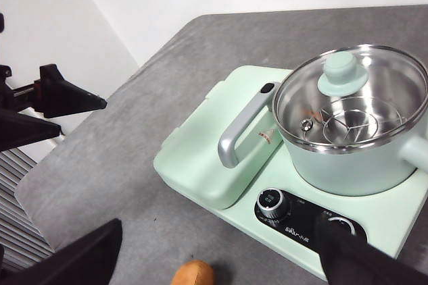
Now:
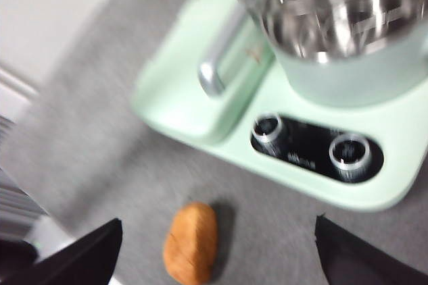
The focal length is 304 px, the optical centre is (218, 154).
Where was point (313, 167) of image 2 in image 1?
[306, 243]
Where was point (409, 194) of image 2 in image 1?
hidden
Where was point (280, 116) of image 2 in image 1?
[283, 192]
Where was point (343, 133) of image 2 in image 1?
[334, 215]
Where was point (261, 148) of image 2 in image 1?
[263, 219]
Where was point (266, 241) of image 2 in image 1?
out of view
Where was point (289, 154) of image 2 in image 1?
[287, 228]
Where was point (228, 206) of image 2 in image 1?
[227, 270]
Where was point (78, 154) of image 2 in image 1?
[93, 198]
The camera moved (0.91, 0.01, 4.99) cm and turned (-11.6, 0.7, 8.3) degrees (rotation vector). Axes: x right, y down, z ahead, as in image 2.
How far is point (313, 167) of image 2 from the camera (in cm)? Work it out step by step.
Same point in image 1: (306, 243)
Lens distortion: small
Without the rotation = (306, 243) rotated by (11.6, -0.7, -8.3) degrees = (306, 166)
Disparity in x = 306 - 313 = -7 px, too small to triangulate
Depth ≈ 29.4 cm
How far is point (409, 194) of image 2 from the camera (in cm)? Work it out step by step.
Same point in image 1: hidden, so can't triangulate
Depth ≈ 29.6 cm
